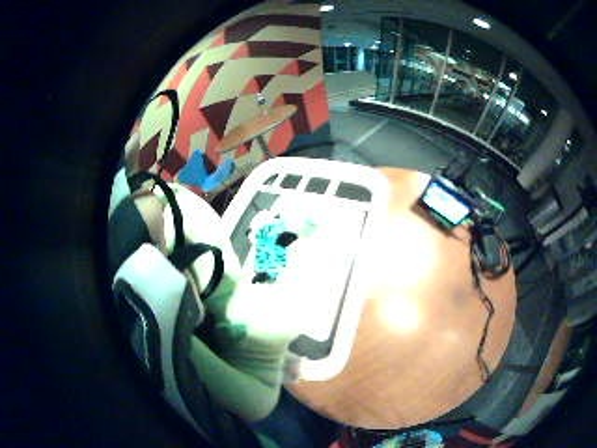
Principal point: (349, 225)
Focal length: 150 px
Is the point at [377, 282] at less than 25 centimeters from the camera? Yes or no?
No
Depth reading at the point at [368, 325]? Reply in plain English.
The distance between the lens and the point at [368, 325] is 28.1 centimeters.
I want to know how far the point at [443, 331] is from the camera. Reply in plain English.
The camera sees the point at [443, 331] at a depth of 25.2 centimeters.
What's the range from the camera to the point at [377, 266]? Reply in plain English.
The camera is separated from the point at [377, 266] by 35.4 centimeters.
